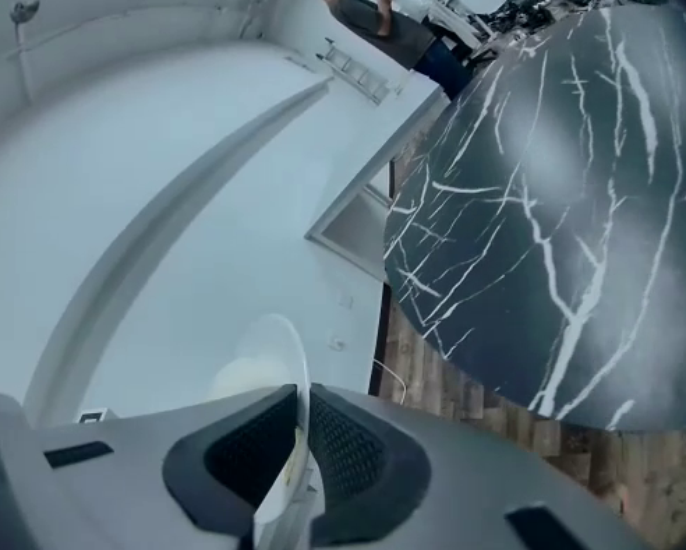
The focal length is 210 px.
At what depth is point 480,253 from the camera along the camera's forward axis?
0.859 feet

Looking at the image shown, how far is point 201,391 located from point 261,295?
500 mm

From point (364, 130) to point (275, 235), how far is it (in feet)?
2.989

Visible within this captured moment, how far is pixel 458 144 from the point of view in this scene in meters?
0.399

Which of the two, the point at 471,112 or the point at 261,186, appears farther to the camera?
the point at 261,186

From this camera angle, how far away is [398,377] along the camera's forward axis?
1075 millimetres

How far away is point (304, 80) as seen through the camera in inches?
86.82

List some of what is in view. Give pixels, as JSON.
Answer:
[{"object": "person", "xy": [381, 14]}, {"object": "marble table", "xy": [583, 224]}]

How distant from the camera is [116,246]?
0.523m

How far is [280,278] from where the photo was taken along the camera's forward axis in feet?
3.445

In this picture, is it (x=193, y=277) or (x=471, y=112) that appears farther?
(x=193, y=277)

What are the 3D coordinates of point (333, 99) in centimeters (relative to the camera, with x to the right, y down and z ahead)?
(-4.2, -260.1, 262.6)

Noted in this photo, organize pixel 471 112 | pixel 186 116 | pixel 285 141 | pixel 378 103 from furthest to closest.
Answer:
pixel 378 103 → pixel 285 141 → pixel 186 116 → pixel 471 112

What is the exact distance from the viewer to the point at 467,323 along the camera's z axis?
0.235 meters

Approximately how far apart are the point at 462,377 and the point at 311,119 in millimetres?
2566

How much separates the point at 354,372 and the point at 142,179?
1.442 m

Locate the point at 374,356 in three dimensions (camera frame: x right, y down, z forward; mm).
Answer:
(193, 477, 1205)

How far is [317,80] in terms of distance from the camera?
2.436 meters
